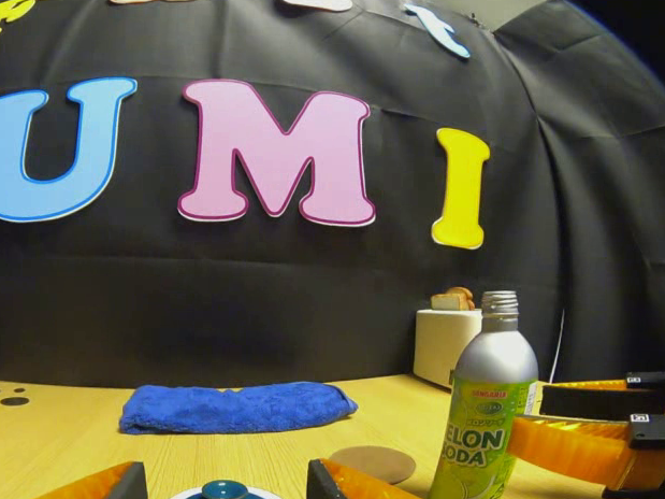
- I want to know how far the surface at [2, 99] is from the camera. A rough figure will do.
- It's roughly 43 centimeters from the lens.
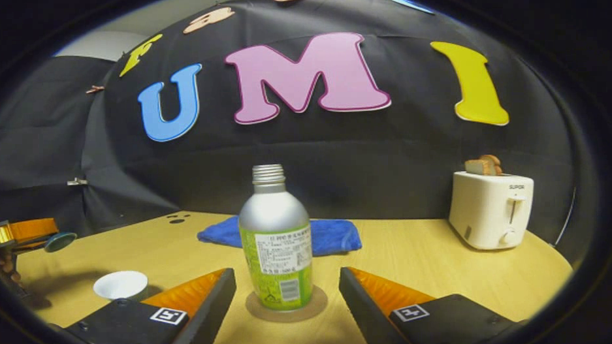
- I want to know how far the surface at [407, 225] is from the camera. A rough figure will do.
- It's roughly 38 centimeters from the lens.
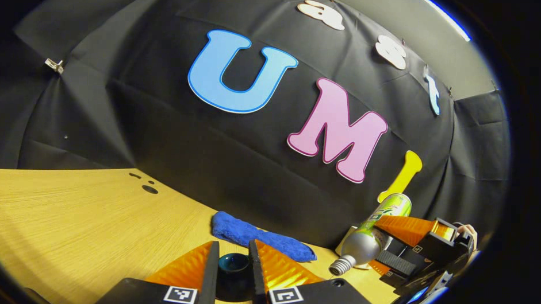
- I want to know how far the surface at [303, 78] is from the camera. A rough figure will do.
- It's roughly 67 centimeters from the lens.
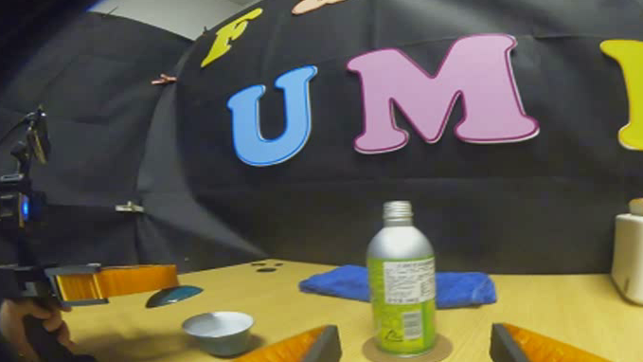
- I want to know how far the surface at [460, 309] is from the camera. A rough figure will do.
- It's roughly 31 centimeters from the lens.
